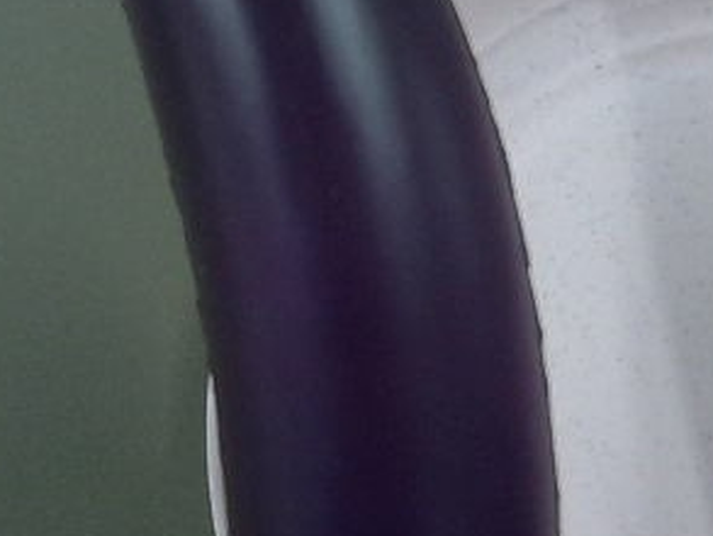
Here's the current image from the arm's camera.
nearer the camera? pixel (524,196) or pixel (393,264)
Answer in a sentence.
The closer one is pixel (393,264).

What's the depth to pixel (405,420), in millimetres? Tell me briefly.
Close to 111 millimeters.

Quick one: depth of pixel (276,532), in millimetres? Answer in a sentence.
I'd estimate 118 millimeters.

